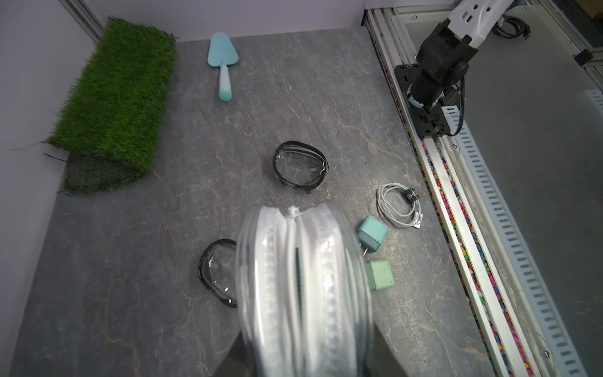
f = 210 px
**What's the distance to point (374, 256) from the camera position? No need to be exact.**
367 millimetres

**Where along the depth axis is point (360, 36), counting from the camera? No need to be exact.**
572 millimetres

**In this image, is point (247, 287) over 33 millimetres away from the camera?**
Yes

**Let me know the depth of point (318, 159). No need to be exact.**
424 millimetres

